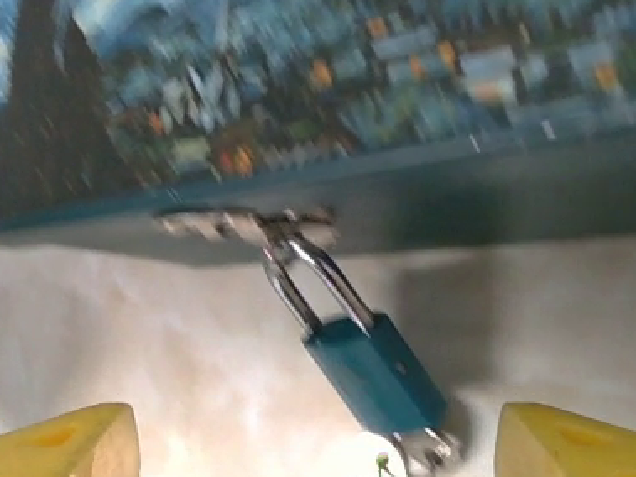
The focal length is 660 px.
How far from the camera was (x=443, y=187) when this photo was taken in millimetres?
93

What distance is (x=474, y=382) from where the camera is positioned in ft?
0.489

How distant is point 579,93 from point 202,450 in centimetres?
16.3

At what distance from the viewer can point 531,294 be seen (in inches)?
5.66

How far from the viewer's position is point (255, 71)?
0.098 m

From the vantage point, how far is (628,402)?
0.129 metres

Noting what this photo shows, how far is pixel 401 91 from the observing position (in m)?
0.081

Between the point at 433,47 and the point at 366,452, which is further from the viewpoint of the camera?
the point at 366,452

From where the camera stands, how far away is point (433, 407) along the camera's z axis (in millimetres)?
139

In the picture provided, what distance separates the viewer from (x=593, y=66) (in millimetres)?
66

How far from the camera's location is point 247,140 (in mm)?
97

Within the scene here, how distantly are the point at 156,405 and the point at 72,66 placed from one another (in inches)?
4.68

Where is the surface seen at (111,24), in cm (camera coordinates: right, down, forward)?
(-4.1, -4.2, 12.7)

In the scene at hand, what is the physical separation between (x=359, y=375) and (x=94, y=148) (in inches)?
2.71

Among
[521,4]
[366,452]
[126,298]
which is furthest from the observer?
[126,298]

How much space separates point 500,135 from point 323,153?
2.5cm

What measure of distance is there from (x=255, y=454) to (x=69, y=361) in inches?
3.89

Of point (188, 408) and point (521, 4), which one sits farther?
point (188, 408)

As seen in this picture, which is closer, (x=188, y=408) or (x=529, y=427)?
(x=529, y=427)

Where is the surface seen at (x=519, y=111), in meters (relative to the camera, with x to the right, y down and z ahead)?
(0.022, -0.014, 0.071)

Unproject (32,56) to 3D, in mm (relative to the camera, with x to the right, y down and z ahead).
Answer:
(-65, -41, 146)

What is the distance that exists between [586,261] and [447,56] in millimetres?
77

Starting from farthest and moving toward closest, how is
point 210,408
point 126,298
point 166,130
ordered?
point 126,298 → point 210,408 → point 166,130
